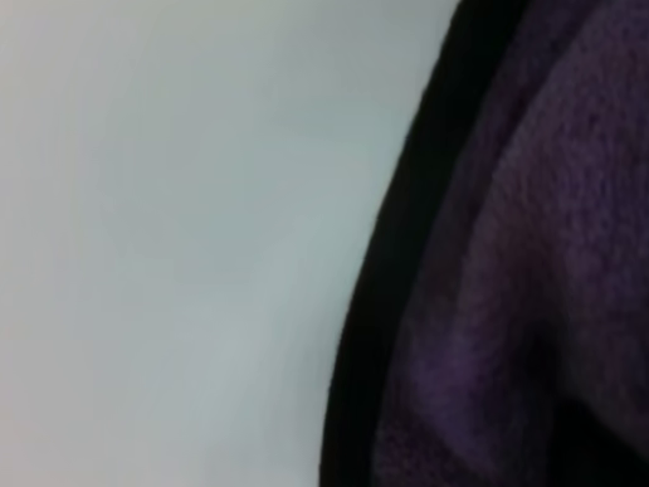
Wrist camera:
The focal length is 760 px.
**Depth estimate for pixel (623, 6), please. [inches] Roughly is fine.**
The distance from the camera to pixel (623, 6) is 4 inches.

**Let me know the depth of pixel (474, 423). [inches] Roughly is fine.**
Measured from the camera, pixel (474, 423) is 5 inches away.

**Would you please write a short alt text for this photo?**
Purple fabric with black edge beside pale surface

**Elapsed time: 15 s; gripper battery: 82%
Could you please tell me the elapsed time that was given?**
15 s

**What's the depth to the point at (586, 253), in inches? Roughly is fine.**
The camera depth at the point at (586, 253) is 4 inches.

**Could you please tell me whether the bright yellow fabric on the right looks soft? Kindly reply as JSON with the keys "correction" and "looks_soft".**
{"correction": "The fabric on the right is purple, not bright yellow.", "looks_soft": true}

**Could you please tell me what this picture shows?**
It is a dim, blurry close-up of soft purple fabric with a black edge on the right, next to a plain pale surface on the left.

